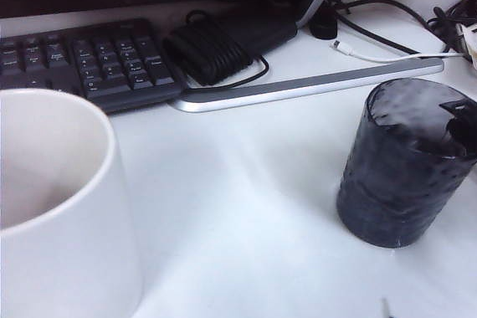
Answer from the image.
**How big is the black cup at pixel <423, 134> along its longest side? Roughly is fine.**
The real-world length of the black cup at pixel <423, 134> comes to approximately 5 inches.

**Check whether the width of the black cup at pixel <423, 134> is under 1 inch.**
no

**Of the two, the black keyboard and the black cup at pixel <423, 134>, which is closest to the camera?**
In the depth comparison of the black keyboard and the black cup at pixel <423, 134>, the closer one is the black cup.

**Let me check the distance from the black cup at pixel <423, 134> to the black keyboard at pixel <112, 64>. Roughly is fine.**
Taking depth into account, the black cup at pixel <423, 134> and the black keyboard at pixel <112, 64> are 11 inches apart.

